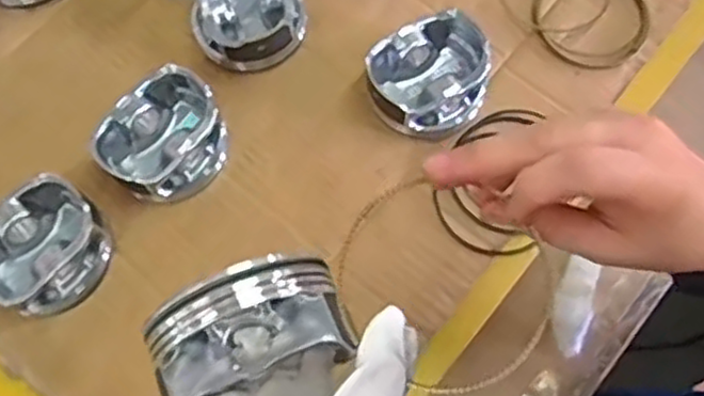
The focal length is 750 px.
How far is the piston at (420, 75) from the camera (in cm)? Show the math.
Edges: (440, 11), (439, 141)
Actual span: about 9.3 cm
Span in pixels = sqrt((440 - 439)^2 + (141 - 11)^2) = 130 px
Depth = focal length * actual span / span in pixels = 750 * 9.3 / 130 = 53.7 cm
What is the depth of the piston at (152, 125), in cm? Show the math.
Edges: (207, 85), (117, 182)
Actual span: about 9.3 cm
Span in pixels = sqrt((207 - 117)^2 + (182 - 85)^2) = 132 px
Depth = focal length * actual span / span in pixels = 750 * 9.3 / 132 = 52.8 cm
